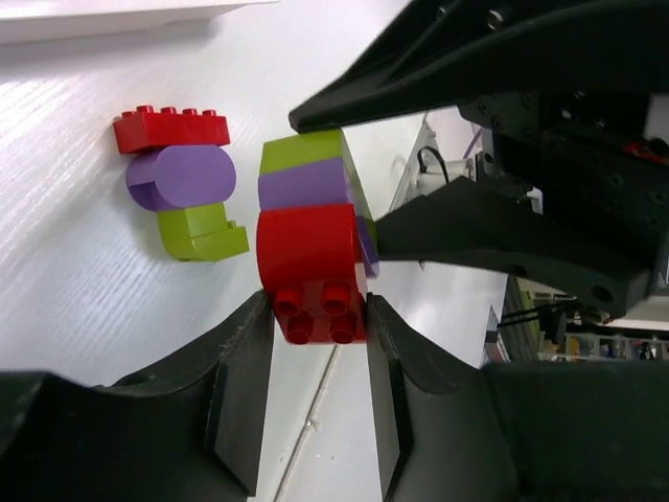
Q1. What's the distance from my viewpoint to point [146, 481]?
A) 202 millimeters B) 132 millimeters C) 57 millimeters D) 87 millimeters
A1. C

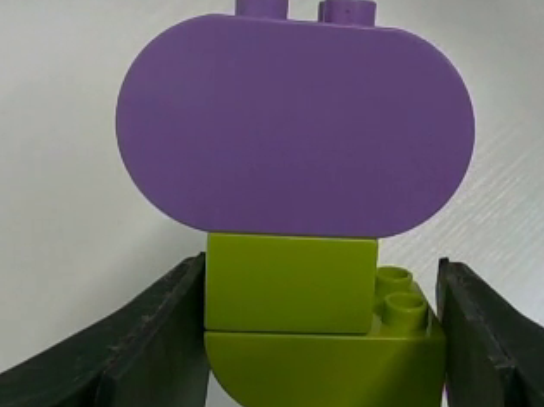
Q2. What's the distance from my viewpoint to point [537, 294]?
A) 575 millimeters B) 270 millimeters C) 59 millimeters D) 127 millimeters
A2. B

